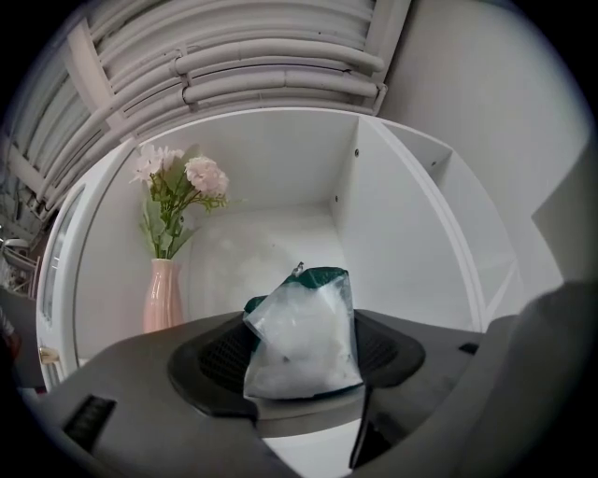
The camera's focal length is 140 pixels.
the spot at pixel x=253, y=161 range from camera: 23 centimetres
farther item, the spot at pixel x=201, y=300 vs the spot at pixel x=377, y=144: The spot at pixel x=201, y=300
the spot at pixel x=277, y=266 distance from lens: 31 centimetres
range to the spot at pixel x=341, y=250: 33 centimetres
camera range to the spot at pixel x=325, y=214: 37 centimetres
